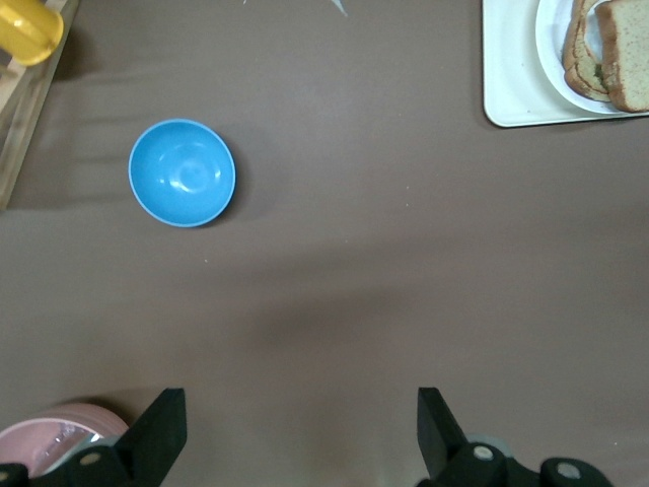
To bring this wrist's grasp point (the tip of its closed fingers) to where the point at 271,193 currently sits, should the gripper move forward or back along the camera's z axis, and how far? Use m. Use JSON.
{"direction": "forward", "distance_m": 0.397}

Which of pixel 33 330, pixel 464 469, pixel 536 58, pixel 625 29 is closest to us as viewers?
pixel 464 469

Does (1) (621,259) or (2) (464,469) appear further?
(1) (621,259)

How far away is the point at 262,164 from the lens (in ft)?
1.817

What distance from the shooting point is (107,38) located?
1.699 feet

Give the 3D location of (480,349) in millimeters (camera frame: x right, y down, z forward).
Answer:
(241, 160, 618)

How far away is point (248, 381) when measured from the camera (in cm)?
61.5

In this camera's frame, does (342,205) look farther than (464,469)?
Yes

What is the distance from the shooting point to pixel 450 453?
0.112 metres

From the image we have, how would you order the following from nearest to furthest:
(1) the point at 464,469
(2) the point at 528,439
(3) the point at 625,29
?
1. (1) the point at 464,469
2. (3) the point at 625,29
3. (2) the point at 528,439

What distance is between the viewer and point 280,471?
647 mm

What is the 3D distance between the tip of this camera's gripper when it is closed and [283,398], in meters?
0.494

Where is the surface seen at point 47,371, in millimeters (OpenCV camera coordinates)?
(-433, 191, 601)

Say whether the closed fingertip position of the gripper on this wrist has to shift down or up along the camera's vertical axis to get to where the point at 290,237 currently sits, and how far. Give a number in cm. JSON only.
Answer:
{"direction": "up", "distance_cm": 7.7}

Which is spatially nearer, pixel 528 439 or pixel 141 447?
pixel 141 447

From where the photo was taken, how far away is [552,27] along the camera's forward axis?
52.3 cm

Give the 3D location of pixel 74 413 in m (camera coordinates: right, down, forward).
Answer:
(-0.357, 0.233, 0.549)

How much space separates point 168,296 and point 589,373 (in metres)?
0.676

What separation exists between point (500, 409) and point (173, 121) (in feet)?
2.146

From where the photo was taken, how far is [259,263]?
0.580m

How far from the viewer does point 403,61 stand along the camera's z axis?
0.535 m

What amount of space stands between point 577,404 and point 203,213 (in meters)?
0.664

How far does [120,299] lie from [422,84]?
0.537 meters

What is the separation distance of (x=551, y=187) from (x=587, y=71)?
0.156 meters

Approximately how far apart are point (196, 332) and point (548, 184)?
0.569m

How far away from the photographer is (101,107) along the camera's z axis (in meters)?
0.533

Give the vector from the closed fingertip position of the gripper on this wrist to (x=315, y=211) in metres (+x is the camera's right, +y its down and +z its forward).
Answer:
(-0.007, -0.115, 0.405)
